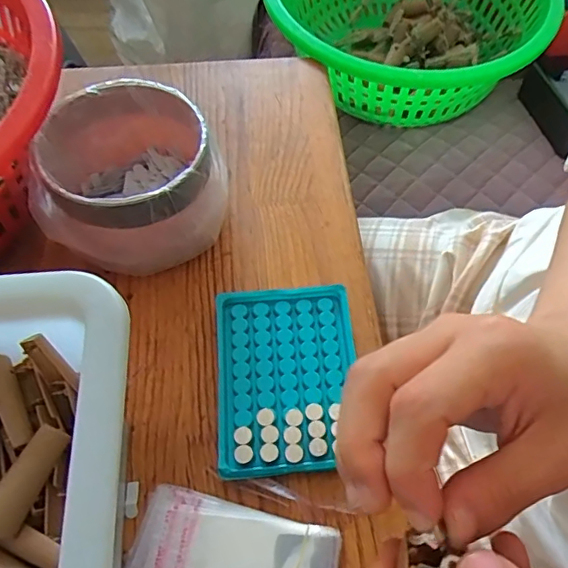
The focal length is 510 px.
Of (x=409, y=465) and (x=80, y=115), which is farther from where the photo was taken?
(x=80, y=115)

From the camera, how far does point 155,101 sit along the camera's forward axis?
40.1 centimetres

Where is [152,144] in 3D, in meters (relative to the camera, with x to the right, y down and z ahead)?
(-0.106, -0.112, 0.431)

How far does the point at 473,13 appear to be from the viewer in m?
0.687

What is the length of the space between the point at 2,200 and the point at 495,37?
0.595 m

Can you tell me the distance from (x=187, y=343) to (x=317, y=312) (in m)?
0.096

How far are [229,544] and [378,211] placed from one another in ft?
1.279

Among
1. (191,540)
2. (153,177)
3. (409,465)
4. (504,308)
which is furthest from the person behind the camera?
(153,177)

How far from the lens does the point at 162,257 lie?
38.1 cm

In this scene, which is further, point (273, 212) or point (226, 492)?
point (273, 212)

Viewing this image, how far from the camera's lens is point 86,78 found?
0.526 m

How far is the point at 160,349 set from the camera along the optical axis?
367 millimetres

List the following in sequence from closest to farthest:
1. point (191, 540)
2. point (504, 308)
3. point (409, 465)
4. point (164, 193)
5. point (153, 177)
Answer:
point (409, 465) → point (191, 540) → point (164, 193) → point (504, 308) → point (153, 177)

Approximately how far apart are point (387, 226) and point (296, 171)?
0.095m

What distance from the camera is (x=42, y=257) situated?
1.344 feet

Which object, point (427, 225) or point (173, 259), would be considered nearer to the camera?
point (173, 259)

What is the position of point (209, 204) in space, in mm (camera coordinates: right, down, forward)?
(-54, -57, 381)

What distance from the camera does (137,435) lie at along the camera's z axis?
0.336 m

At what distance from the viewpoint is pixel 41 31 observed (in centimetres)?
35.8

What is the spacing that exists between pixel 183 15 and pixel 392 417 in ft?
2.509

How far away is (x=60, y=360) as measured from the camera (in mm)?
261

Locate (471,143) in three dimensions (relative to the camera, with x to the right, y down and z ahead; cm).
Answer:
(21.5, -16.0, 58.7)

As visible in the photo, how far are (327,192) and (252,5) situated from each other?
1.698ft
